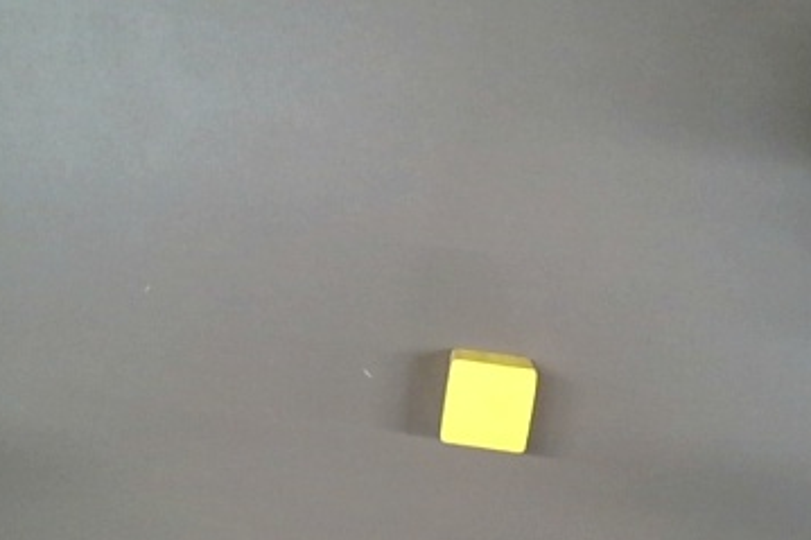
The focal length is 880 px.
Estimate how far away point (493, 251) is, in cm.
53.2
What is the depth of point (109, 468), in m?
0.57
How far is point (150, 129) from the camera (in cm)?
53.8
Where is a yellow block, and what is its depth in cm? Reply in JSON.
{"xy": [489, 398], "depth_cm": 50.7}
